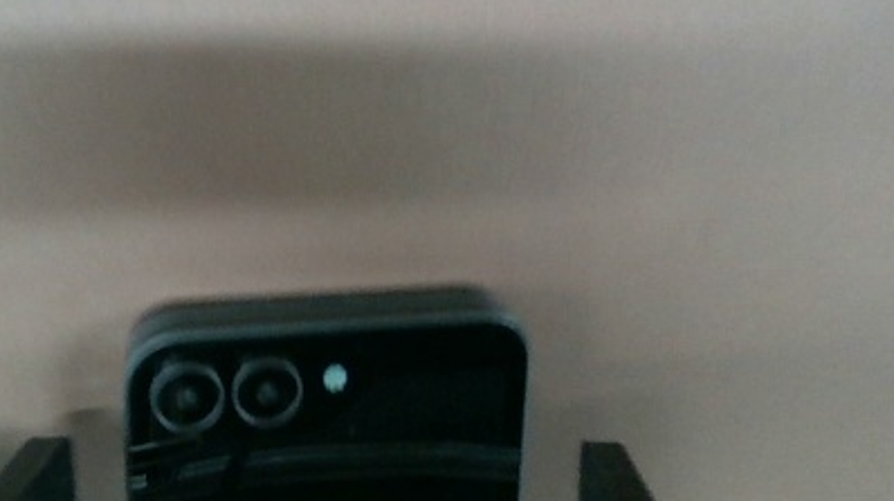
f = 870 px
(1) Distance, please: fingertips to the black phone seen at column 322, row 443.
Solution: approximately 1.5 centimetres
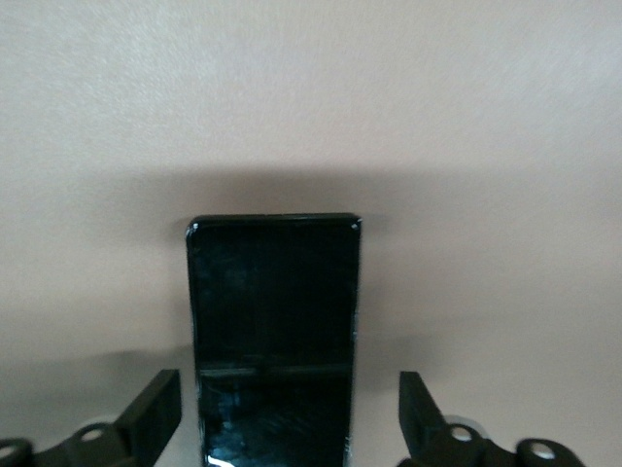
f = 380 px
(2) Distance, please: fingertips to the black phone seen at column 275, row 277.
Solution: approximately 5.0 centimetres
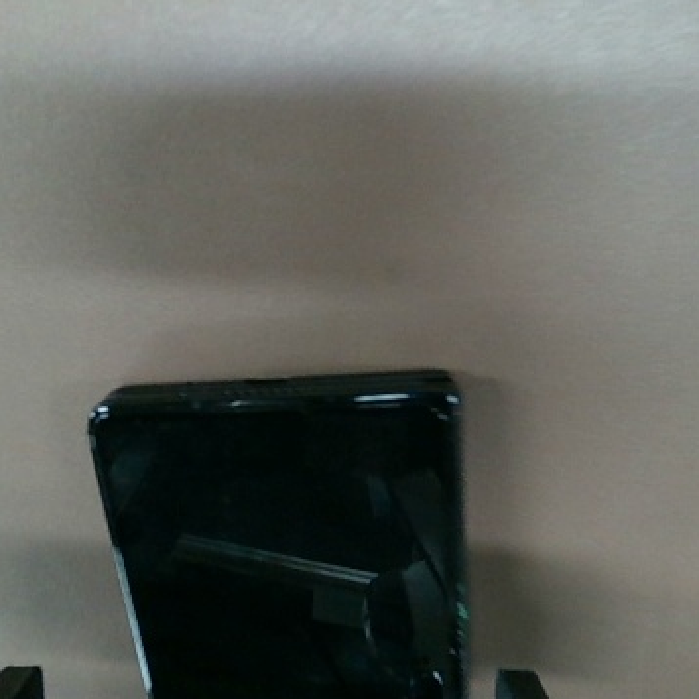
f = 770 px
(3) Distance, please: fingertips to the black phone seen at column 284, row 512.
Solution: approximately 4.6 centimetres
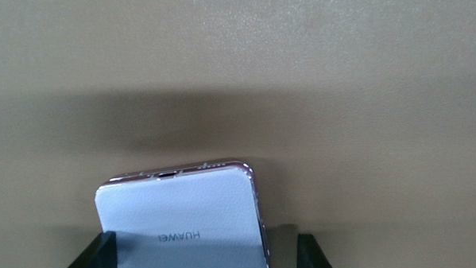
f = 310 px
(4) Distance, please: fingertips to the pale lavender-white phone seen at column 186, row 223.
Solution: approximately 3.2 centimetres
